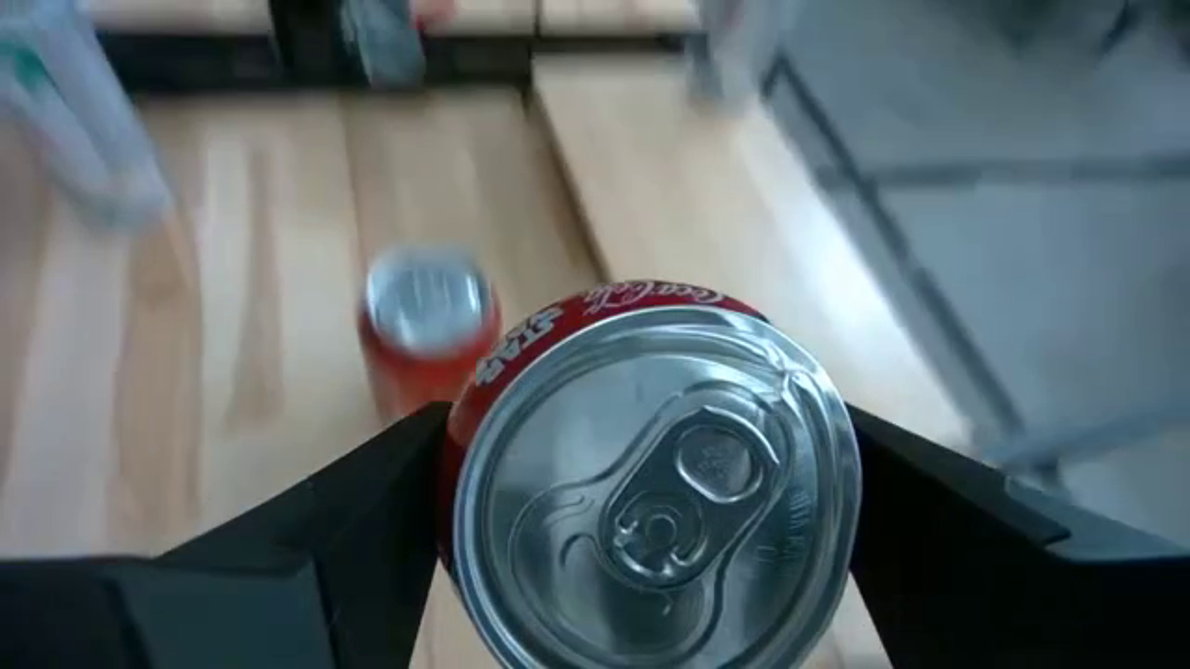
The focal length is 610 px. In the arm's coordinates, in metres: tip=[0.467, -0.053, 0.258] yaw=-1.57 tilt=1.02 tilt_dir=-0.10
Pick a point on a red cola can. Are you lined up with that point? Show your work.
Red cola can: at (432, 309)
Where the gripper would land if it went straight down: (651, 433)
Gap right in the picture ≈ -0.063 m
Gap up in the picture ≈ 0.116 m
Picture right, in the arm's axes = (cos(yaw), sin(yaw)) = (cos(-1.57), sin(-1.57)) = (0.001, -1.000)
Picture up, in the arm's axes = (-sin(yaw), cos(yaw)) = (1.000, 0.001)
Move = gap right · picture right + gap up · picture up = -0.063 · (0.001, -1.000) + 0.116 · (1.000, 0.001) = (0.116, 0.063) m
Target = tip + move = (0.467, -0.053) + (0.116, 0.063) = (0.583, 0.010) m
Distance to move = √(0.116² + 0.063²) = 0.132 m
Lined up (within 0.02 m)? 0.132 ≥ 0.02, so no
